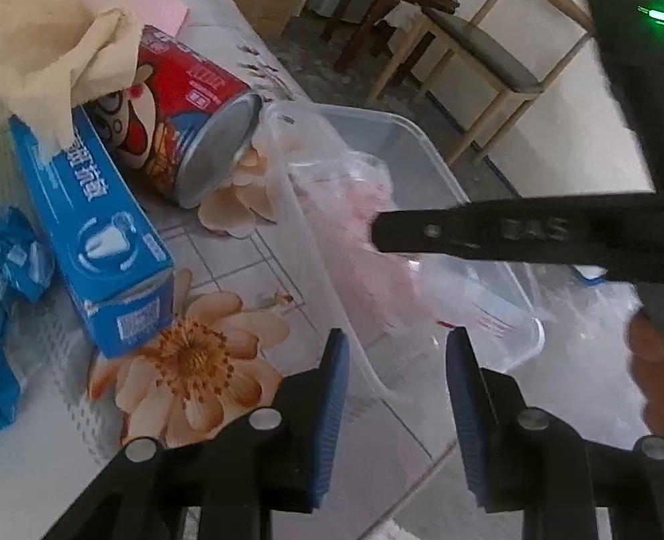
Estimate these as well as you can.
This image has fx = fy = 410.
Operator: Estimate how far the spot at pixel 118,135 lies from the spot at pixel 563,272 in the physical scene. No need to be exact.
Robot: Roughly 57 inches in a straight line.
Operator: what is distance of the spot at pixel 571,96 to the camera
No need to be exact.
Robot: 45 inches or so.
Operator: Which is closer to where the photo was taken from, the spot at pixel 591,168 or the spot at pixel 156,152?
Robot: It looks like the spot at pixel 156,152 is nearer.
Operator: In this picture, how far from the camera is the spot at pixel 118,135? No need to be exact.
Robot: About 6 inches from the camera.
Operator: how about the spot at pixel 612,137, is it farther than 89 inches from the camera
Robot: no
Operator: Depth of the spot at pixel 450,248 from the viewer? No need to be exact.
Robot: Approximately 5 inches.
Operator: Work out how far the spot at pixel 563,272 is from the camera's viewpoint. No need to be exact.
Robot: Close to 51 inches.
